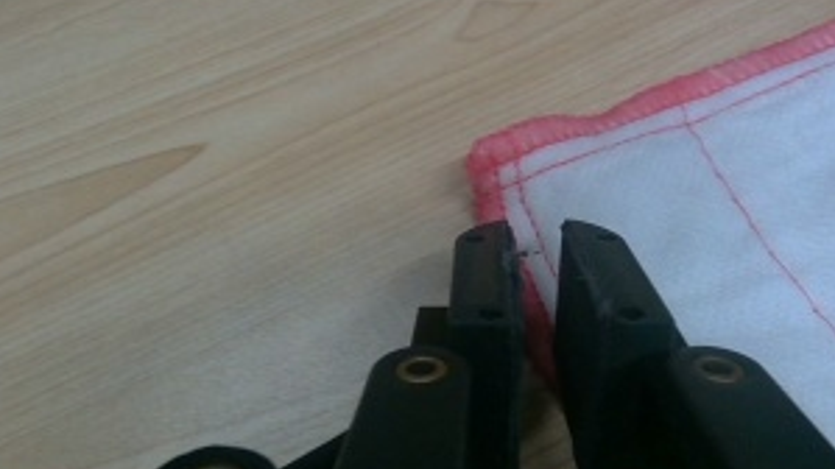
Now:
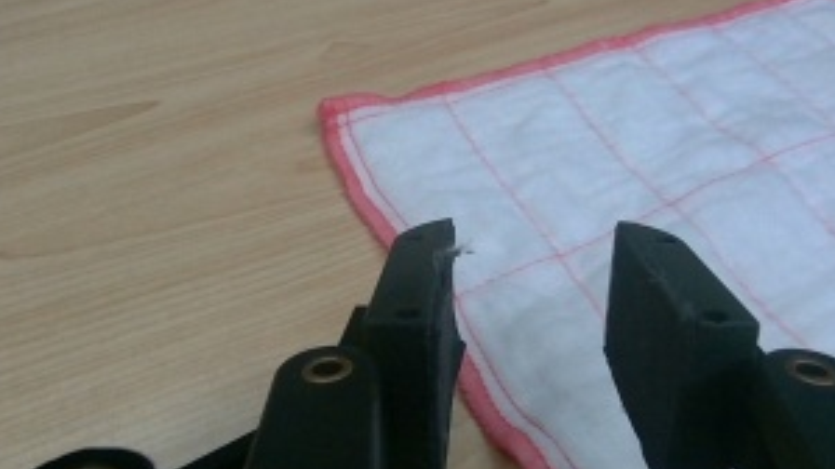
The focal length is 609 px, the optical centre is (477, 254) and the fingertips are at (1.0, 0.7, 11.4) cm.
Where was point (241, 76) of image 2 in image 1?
[332, 84]
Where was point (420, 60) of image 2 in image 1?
[630, 32]
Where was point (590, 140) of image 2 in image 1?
out of view
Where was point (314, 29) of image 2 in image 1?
out of view
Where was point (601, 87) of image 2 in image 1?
out of view
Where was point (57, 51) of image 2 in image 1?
[53, 53]
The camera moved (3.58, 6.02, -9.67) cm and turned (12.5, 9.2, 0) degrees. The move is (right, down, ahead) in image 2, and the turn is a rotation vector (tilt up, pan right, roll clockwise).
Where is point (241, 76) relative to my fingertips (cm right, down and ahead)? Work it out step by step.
In image 1: (332, 84)
Lens distortion: small
With the camera's turn undone = (332, 84) rotated by (-12.5, -9.2, 0) degrees = (231, 216)
Parallax in y = 216 - 76 = 140 px
Pixels from centre = 216 - 254 = -38 px
Depth = (focal length · move down - pixels from centre · move ahead) / parallax = (609 · 6.02 - (-38) · (-9.67)) / 140 = (3666.18 - 367.46) / 140 = 3298.72 / 140 = 23.6 cm
Right of the camera = (x - centre x) · depth / focal length = (241 - 477) · 23.6 / 609 = -9.1 cm
Down from the camera = (y - centre y) · depth / focal length = (76 - 254) · 23.6 / 609 = -6.9 cm
Offset = (right, down, depth) - fingertips = (-9.1, -6.9, 23.6) - (1.0, 0.7, 11.4) = (-10.1, -7.6, 12.2) cm
Is that point where the fingertips would close? no
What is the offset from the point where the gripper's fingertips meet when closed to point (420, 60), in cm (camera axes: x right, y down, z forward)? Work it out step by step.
In image 1: (630, 32)
Lens distortion: small
With the camera's turn undone = (630, 32) rotated by (-12.5, -9.2, 0) degrees = (524, 177)
Parallax in y = 177 - 60 = 117 px
Pixels from centre = 177 - 254 = -77 px
Depth = (focal length · move down - pixels from centre · move ahead) / parallax = (609 · 6.02 - (-77) · (-9.67)) / 117 = (3666.18 - 744.59) / 117 = 2921.59 / 117 = 25.0 cm
Right of the camera = (x - centre x) · depth / focal length = (420 - 477) · 25.0 / 609 = -2.3 cm
Down from the camera = (y - centre y) · depth / focal length = (60 - 254) · 25.0 / 609 = -8.0 cm
Offset = (right, down, depth) - fingertips = (-2.3, -8.0, 25.0) - (1.0, 0.7, 11.4) = (-3.3, -8.7, 13.6) cm
Is that point where the fingertips would close? no
